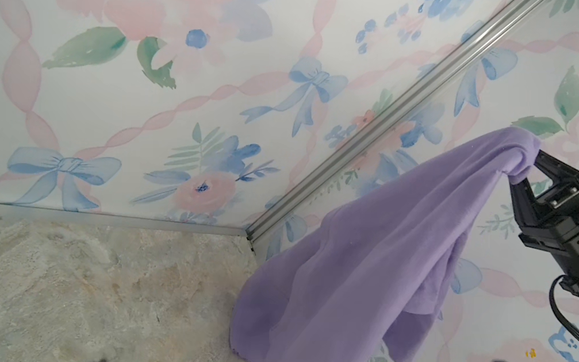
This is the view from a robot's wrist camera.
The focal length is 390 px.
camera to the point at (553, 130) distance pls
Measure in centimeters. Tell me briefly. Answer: The point at (553, 130) sits about 68.2 centimetres away.
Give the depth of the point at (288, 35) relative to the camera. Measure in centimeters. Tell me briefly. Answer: 55.6 centimetres from the camera.
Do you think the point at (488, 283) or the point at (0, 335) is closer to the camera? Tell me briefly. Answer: Going with the point at (0, 335).
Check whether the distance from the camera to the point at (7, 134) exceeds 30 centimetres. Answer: yes
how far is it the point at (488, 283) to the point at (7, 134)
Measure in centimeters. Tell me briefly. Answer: Somewhere around 78.1 centimetres.
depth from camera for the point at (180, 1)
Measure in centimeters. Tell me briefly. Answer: Looks like 44.0 centimetres.
